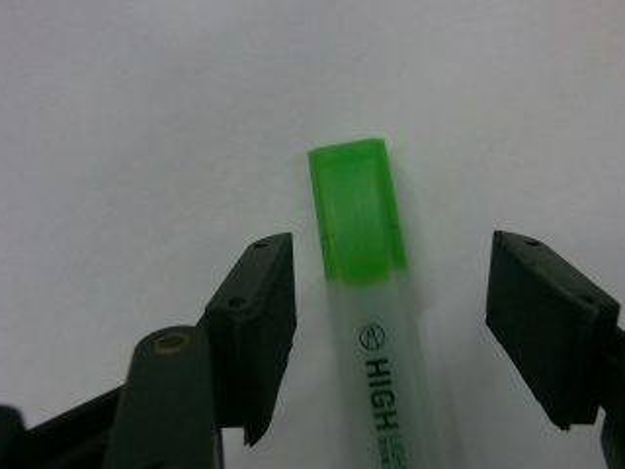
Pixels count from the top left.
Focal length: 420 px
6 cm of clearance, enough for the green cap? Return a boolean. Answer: true
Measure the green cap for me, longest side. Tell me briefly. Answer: The maximum extent of the green cap is roughly 4.5 cm.
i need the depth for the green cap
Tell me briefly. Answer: The green cap lies at roughly 13.2 cm from the camera.
